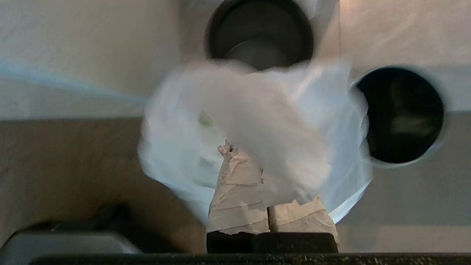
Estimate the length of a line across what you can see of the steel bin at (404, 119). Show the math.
Actual size ≈ 19.5 cm
Opposite edges: (394, 66), (413, 161)
Size in the image = √((413 - 394)² + (161 - 66)²) = 97 px
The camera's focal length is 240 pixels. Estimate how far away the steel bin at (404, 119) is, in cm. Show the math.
Depth = focal length · actual size / size in the image = 240 · 19.5 / 97 = 48.2 cm
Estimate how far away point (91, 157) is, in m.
0.767
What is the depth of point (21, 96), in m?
0.775
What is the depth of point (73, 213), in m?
0.771
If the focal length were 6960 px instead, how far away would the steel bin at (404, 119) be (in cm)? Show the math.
Depth = focal length · actual size / size in the image = 6960 · 19.5 / 97 = 1399.2 cm
